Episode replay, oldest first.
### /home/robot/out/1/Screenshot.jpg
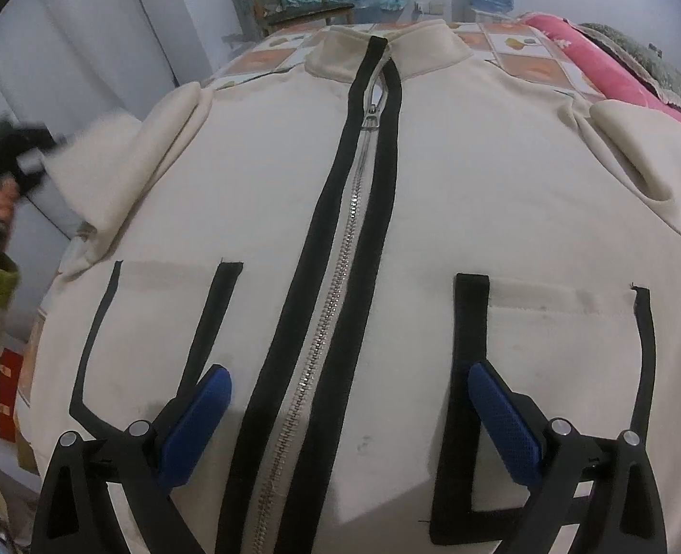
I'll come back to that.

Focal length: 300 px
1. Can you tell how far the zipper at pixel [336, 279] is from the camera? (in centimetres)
Approximately 14.3 cm.
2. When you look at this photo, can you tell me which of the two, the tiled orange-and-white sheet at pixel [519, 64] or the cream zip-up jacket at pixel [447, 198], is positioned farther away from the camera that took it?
The tiled orange-and-white sheet.
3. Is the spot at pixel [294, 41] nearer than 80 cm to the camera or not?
Yes.
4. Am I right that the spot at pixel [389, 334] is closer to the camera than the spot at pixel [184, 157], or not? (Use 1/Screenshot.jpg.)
Yes.
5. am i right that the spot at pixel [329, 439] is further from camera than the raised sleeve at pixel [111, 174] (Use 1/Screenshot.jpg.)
No.
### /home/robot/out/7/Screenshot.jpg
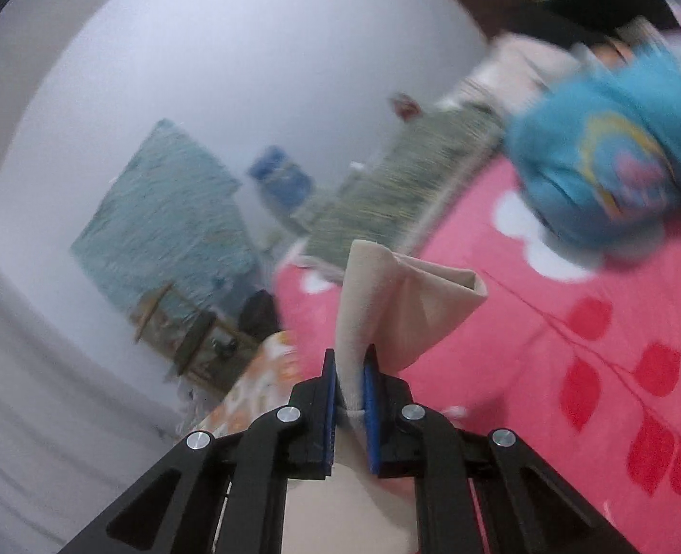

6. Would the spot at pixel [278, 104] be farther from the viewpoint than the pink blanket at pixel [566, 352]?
Yes.
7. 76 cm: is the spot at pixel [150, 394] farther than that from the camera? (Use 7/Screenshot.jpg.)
Yes.
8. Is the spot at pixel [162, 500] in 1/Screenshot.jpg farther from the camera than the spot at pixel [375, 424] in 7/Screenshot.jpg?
No.
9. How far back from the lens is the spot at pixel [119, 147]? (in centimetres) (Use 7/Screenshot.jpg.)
Approximately 141.5 cm.
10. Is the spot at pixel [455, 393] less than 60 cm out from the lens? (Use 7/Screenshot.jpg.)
Yes.
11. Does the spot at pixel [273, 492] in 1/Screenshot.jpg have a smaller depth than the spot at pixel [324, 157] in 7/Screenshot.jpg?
Yes.
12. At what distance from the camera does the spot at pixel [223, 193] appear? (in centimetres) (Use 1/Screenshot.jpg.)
Approximately 18.8 cm.
